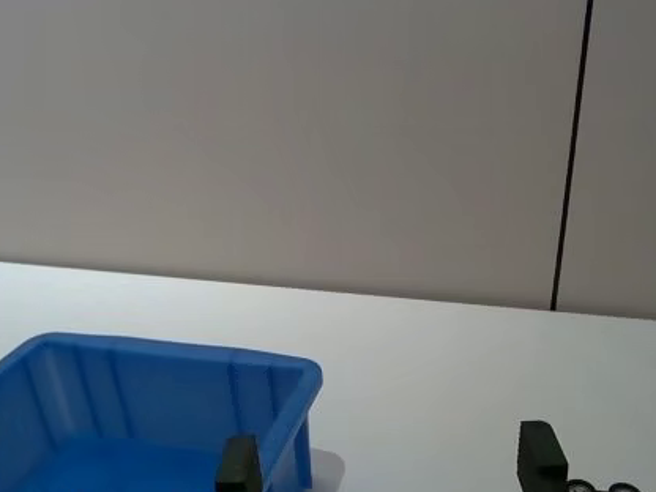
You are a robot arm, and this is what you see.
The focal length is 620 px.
[request] What's the camera's distance to the spot at pixel 18,259 in cm? Number only.
[reply] 64.7
[request] the depth at the spot at pixel 341,309 in cm? Number only.
[reply] 52.3
[request] Which is nearer to us in this shot, the spot at pixel 251,267 or the spot at pixel 79,424?
[reply] spot at pixel 79,424
